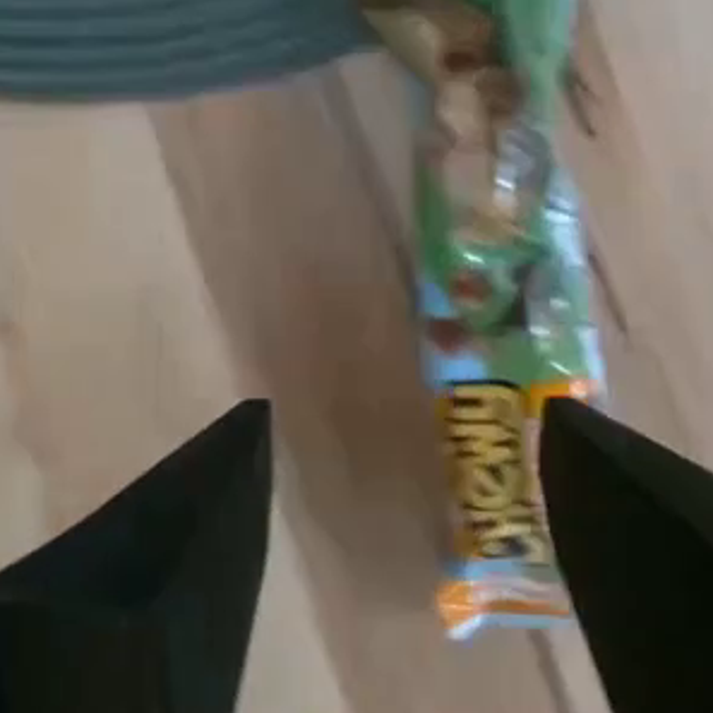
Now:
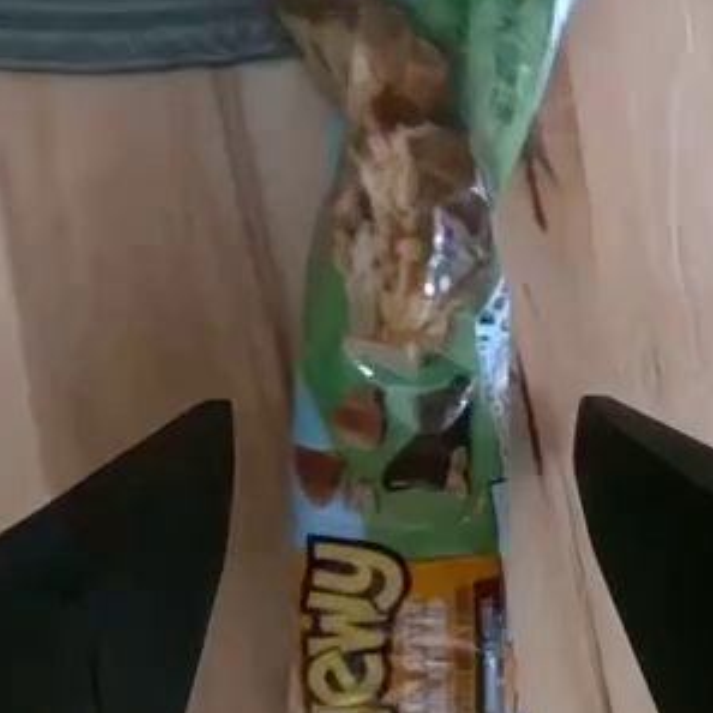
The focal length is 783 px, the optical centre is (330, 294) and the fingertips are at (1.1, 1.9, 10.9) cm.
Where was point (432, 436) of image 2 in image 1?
[527, 295]
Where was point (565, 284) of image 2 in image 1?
[617, 173]
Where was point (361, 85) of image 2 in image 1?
[430, 50]
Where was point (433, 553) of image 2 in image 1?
[542, 379]
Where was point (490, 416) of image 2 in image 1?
[569, 278]
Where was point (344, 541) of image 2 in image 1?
[474, 382]
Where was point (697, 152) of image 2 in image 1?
[706, 53]
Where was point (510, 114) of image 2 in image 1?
[543, 47]
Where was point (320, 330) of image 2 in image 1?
[432, 224]
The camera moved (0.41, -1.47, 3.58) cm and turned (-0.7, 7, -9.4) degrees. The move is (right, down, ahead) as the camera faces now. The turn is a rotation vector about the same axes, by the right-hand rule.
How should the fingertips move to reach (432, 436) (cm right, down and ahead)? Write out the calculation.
Match in image 1: (527, 295)
Lens distortion: small
With the camera's turn undone = (527, 295) rotated by (0.7, -7, 9.4) degrees = (426, 309)
Shift in y = 309 - 436 = -127 px
Pixels from centre = 309 - 294 = 15 px
Depth = (focal length * move down - pixels from centre * move ahead) / shift = (783 * (-1.47) - 15 * 3.58) / (-127) = (-1151.01 - 53.7) / (-127) = -1204.71 / (-127) = 9.5 cm
Right of the camera = (x - centre x) * depth / focal length = (432 - 330) * 9.5 / 783 = 1.2 cm
Down from the camera = (y - centre y) * depth / focal length = (436 - 294) * 9.5 / 783 = 1.7 cm
From the fingertips = (right, down, depth) - fingertips = (1.2, 1.7, 9.5) - (1.1, 1.9, 10.9) = (0.1, -0.2, -1.4) cm
Between the fingers? yes
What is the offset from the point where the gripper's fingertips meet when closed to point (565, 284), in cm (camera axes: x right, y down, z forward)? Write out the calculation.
Match in image 1: (617, 173)
Lens distortion: small
With the camera's turn undone = (617, 173) rotated by (0.7, -7, 9.4) degrees = (529, 207)
Shift in y = 207 - 284 = -77 px
Pixels from centre = 207 - 294 = -87 px
Depth = (focal length * move down - pixels from centre * move ahead) / shift = (783 * (-1.47) - (-87) * 3.58) / (-77) = (-1151.01 - (-311.46)) / (-77) = -839.55 / (-77) = 10.9 cm
Right of the camera = (x - centre x) * depth / focal length = (565 - 330) * 10.9 / 783 = 3.3 cm
Down from the camera = (y - centre y) * depth / focal length = (284 - 294) * 10.9 / 783 = -0.1 cm
From the fingertips = (right, down, depth) - fingertips = (3.3, -0.1, 10.9) - (1.1, 1.9, 10.9) = (2.2, -2.0, 0.0) cm
Between the fingers? no
